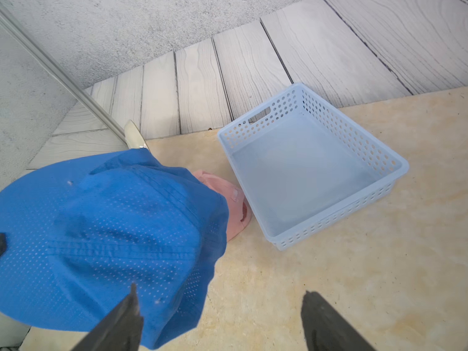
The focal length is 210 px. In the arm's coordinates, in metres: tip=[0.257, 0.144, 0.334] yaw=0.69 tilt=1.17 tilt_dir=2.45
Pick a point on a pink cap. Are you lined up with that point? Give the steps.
Pink cap: pixel (239, 204)
Spot straight below the gripper: (306, 336)
Offset right in the picture ~ -0.084 m
Offset up in the picture ~ 0.213 m
Picture right, in the arm's axes = (cos(yaw), sin(yaw)) = (cos(0.69), sin(0.69)) = (0.771, 0.637)
Picture up, in the arm's axes = (-sin(yaw), cos(yaw)) = (-0.637, 0.771)
Move = offset right * picture right + offset up * picture up = -0.084 * (0.771, 0.637) + 0.213 * (-0.637, 0.771) = (-0.200, 0.111) m
Goal = tip + move = (0.257, 0.144) + (-0.200, 0.111) = (0.057, 0.255) m
Distance to move = sqrt((-0.200)**2 + 0.111**2) = 0.229 m
Lined up (within 0.02 m)? 0.229 >= 0.02, so no
